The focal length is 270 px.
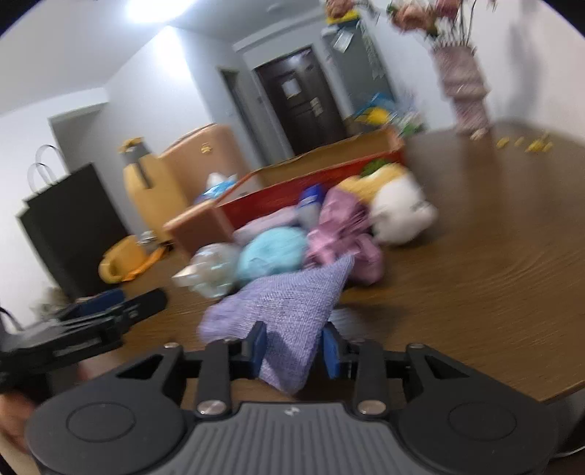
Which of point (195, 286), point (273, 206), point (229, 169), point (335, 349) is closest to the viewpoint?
point (335, 349)

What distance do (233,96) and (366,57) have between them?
1957mm

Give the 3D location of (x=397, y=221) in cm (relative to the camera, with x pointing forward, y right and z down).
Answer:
(24.3, 9.9, -4.1)

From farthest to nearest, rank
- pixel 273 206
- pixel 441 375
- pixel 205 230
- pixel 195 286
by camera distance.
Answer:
pixel 273 206, pixel 205 230, pixel 195 286, pixel 441 375

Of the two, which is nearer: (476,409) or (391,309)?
(476,409)

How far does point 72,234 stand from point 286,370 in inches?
26.73

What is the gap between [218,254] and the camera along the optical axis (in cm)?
29.4

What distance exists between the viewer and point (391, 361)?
3.48 inches

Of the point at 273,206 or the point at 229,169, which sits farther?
the point at 229,169

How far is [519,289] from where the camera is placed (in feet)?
0.495

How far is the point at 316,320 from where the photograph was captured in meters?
0.138

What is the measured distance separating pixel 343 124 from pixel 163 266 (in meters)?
4.709

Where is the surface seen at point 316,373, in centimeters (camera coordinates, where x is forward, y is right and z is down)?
(17.5, 1.6, 7.4)

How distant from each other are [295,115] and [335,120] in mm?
728

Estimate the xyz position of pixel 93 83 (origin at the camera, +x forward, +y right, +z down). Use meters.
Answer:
(2.235, -2.637, -2.391)

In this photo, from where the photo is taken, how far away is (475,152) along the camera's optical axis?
401 millimetres

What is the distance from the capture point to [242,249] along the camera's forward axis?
1.155ft

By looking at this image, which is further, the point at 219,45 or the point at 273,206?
the point at 219,45

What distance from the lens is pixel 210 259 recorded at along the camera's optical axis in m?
0.291

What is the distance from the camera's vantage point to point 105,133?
286.7 centimetres

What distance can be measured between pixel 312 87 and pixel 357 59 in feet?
6.382

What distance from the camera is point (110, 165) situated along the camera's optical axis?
123.69 inches

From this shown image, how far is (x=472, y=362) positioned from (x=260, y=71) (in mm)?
5327
